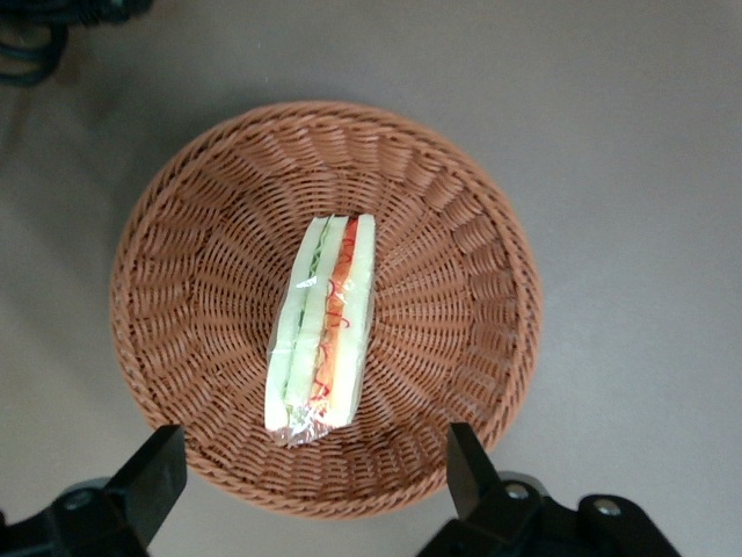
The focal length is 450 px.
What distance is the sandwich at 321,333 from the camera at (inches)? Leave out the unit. 10.8
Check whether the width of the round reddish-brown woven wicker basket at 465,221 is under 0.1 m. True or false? false
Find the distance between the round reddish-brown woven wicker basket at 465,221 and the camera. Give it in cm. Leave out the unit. 31.8
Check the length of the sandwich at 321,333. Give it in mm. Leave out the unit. 153
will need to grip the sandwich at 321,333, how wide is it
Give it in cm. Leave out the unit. 5.9
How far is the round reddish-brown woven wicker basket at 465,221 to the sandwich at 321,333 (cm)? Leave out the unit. 13.0
